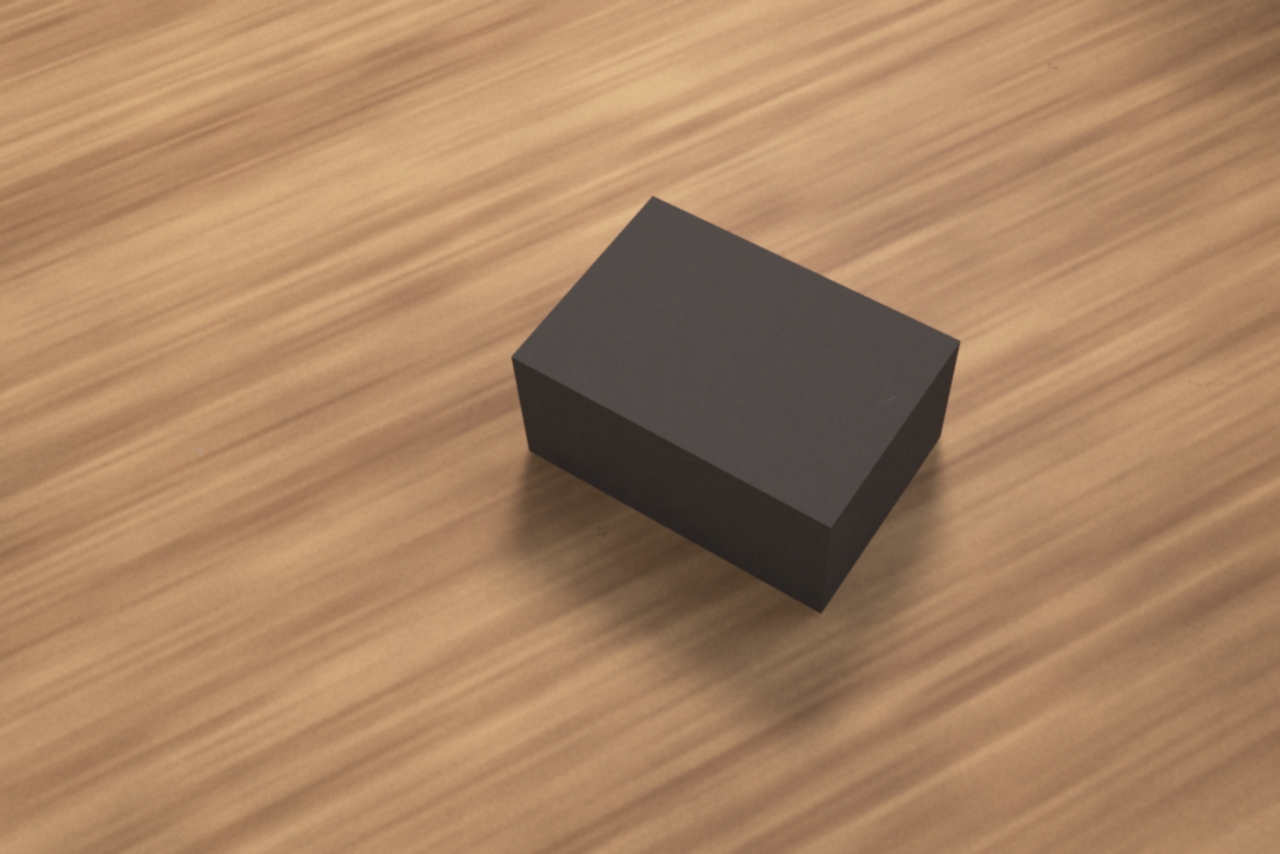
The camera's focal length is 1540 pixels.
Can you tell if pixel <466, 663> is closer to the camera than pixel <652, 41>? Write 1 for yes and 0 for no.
1

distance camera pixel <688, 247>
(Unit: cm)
Its depth is about 28.1 cm.

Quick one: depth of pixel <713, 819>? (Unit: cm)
It's roughly 25.1 cm from the lens.

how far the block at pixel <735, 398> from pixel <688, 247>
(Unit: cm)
Around 3.5 cm, point to point.

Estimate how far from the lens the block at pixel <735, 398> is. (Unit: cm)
Looks like 26.1 cm.

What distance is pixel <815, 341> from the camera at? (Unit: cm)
The camera is 26.7 cm from pixel <815, 341>.

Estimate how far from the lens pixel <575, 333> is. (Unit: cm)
The camera is 27.1 cm from pixel <575, 333>.

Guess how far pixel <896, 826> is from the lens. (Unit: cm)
Roughly 24.9 cm from the viewpoint.

